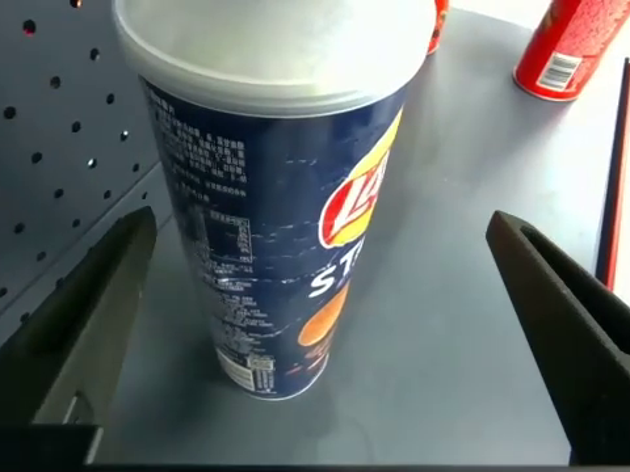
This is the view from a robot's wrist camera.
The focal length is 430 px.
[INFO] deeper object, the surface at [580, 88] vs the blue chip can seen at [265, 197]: surface at [580, 88]
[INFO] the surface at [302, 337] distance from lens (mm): 174
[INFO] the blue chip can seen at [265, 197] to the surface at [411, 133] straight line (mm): 312
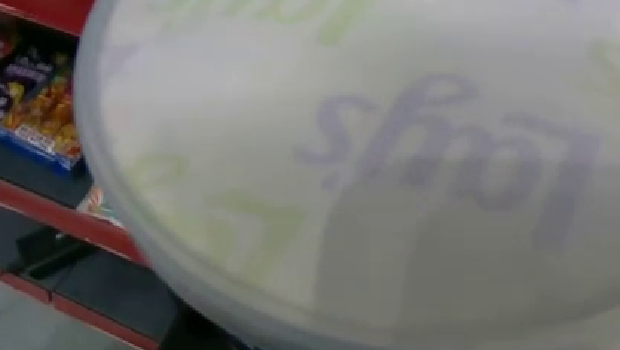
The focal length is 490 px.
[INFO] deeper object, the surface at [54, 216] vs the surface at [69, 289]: surface at [69, 289]
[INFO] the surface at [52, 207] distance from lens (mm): 715
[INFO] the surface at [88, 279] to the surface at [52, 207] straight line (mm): 423
